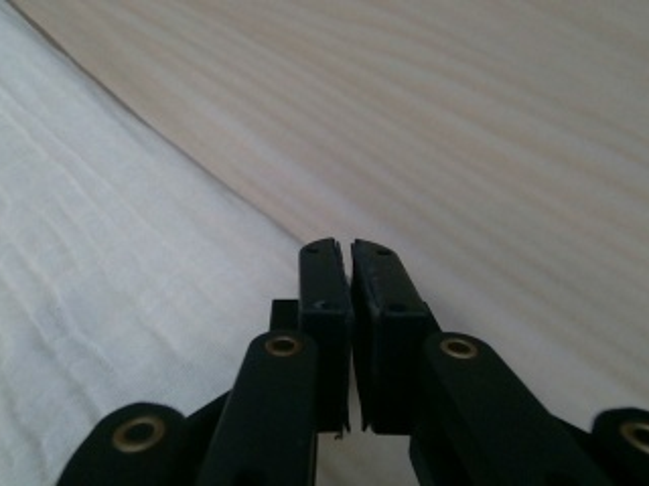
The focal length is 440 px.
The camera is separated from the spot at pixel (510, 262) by 5 inches.
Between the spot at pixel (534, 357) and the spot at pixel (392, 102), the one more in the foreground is the spot at pixel (534, 357).
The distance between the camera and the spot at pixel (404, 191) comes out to 6 inches.
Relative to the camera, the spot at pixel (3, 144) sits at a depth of 6 inches.
